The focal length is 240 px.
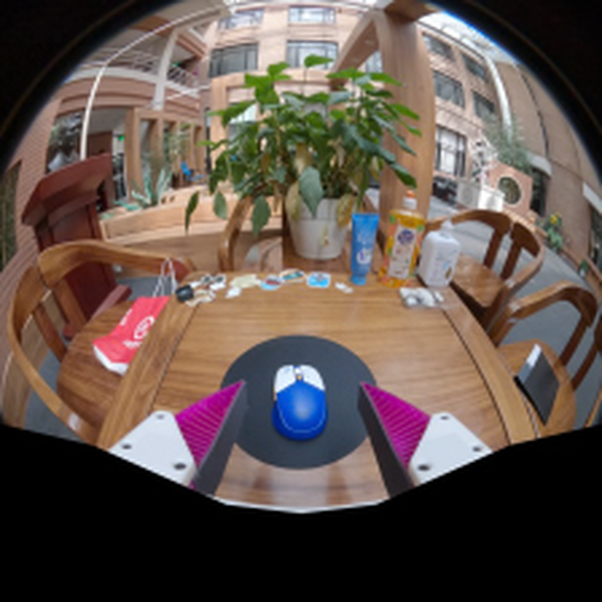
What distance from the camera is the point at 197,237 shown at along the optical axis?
1430mm

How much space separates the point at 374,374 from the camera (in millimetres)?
320

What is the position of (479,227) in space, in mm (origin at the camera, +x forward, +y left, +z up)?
(3542, -3611, 1481)

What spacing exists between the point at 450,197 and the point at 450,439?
7.251m

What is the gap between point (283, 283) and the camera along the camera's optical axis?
52.2cm

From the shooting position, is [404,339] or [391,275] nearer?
[404,339]

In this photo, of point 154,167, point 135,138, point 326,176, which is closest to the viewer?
point 326,176

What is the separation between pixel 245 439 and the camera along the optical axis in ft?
0.773

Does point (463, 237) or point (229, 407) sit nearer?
point (229, 407)

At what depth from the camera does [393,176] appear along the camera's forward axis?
135.3 cm

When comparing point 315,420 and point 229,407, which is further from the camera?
point 315,420

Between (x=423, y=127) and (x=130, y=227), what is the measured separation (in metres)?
2.681

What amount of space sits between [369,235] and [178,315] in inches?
16.63

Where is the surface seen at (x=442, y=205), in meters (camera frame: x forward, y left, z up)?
(4.414, -3.264, 2.197)

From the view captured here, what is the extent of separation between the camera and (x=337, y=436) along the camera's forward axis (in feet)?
0.792

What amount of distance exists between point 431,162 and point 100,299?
8.040 feet

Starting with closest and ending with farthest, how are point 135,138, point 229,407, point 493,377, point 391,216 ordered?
point 229,407
point 493,377
point 391,216
point 135,138

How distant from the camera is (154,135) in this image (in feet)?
12.274

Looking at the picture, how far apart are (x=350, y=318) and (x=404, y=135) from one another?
143.3 centimetres

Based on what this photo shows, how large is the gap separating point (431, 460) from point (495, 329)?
0.773m

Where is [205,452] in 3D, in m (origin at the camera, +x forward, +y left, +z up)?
(0.077, 0.040, -0.064)

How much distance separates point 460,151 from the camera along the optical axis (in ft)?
16.011

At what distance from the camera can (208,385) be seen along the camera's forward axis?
0.298m
